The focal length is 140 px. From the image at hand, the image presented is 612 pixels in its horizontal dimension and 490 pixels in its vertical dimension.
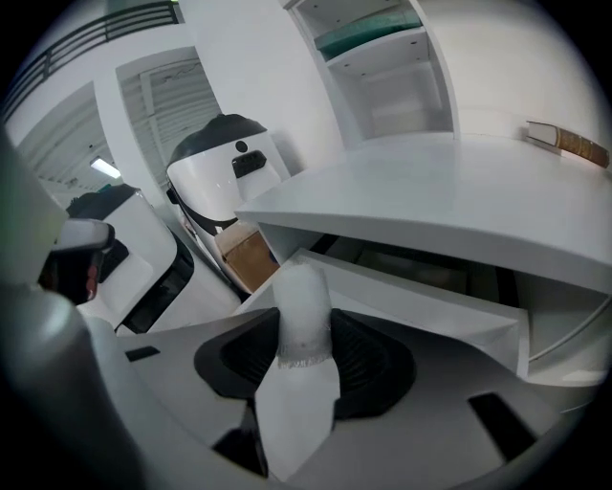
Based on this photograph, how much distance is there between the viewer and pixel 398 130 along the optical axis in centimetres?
40.0

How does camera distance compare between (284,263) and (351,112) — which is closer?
(284,263)

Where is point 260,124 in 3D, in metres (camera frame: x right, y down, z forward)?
(-0.228, -0.568, 0.573)

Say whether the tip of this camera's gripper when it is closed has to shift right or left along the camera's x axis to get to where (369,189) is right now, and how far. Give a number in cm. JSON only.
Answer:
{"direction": "right", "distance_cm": 5.1}

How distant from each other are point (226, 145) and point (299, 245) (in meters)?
0.51

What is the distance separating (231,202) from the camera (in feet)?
1.69

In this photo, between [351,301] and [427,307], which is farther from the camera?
[351,301]

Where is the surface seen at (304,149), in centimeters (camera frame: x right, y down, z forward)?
(-1.6, -50.3, 71.4)

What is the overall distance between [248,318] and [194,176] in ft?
2.00

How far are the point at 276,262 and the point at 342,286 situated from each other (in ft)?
0.78

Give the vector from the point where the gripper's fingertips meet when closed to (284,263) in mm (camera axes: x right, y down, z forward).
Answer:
(-35, -13, 155)

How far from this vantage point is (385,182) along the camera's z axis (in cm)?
9.7

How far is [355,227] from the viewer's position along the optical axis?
78mm

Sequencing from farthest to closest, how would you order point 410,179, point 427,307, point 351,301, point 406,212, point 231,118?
point 231,118 > point 351,301 > point 427,307 > point 410,179 > point 406,212

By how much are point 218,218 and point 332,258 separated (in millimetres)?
497

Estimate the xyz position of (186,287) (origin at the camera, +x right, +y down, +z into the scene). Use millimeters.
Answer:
(-475, 180, 461)

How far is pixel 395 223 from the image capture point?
0.06 metres

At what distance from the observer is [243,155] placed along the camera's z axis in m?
0.51

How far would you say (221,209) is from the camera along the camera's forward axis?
1.656 feet

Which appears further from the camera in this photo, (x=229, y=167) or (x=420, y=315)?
(x=229, y=167)

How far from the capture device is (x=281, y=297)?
9.8 centimetres

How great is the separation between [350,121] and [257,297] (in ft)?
1.58

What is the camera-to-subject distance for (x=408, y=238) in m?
0.06

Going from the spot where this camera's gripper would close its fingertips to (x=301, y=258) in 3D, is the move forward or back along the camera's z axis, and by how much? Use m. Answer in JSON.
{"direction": "forward", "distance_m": 0.153}

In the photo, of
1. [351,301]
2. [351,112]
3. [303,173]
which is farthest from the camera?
[351,112]

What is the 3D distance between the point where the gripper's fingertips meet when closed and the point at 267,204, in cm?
11.7

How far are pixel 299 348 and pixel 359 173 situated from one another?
0.16 metres
